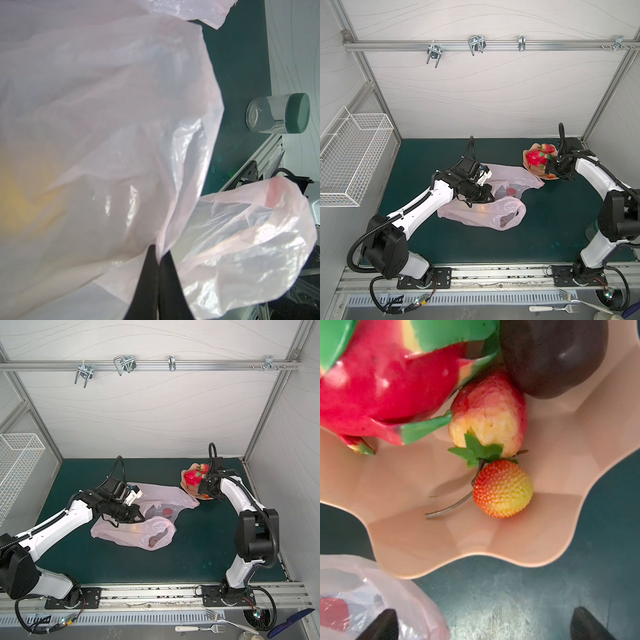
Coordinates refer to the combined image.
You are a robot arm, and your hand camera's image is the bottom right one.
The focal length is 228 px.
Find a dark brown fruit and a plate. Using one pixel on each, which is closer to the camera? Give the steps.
Dark brown fruit: pixel (553, 341), depth ≈ 12.0 cm
Plate: pixel (570, 478), depth ≈ 15.2 cm
Comparison: 12.0 < 15.2
Closer: dark brown fruit
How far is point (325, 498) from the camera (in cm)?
16.1
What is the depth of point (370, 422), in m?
0.131
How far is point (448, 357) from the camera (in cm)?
12.7
